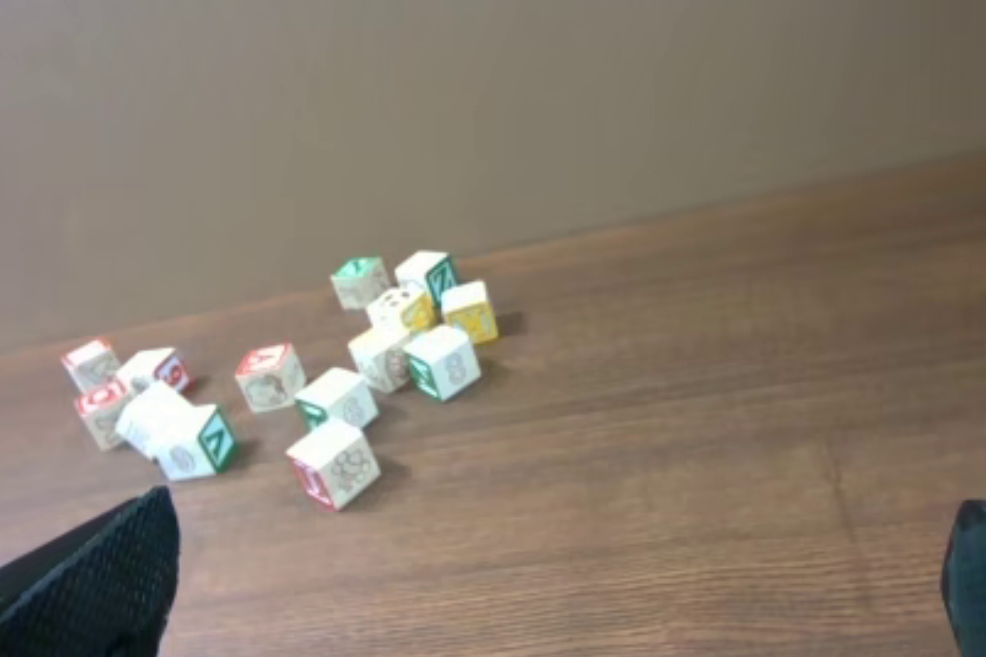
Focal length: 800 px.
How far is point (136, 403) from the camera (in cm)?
47.5
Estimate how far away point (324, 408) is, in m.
0.440
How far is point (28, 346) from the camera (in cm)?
70.1
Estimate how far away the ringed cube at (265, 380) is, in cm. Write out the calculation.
True span ≈ 3.7 cm
Edges: (244, 391), (299, 364)
Apparent span = √((299 − 244)² + (391 − 364)²) = 61 px
Depth = focal length × true span / apparent span = 800 × 3.7 / 61 = 48.5 cm
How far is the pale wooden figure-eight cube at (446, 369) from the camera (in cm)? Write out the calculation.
True span ≈ 3.9 cm
Edges: (428, 334), (458, 393)
Apparent span = √((458 − 428)² + (393 − 334)²) = 66 px
Depth = focal length × true span / apparent span = 800 × 3.9 / 66 = 47.3 cm
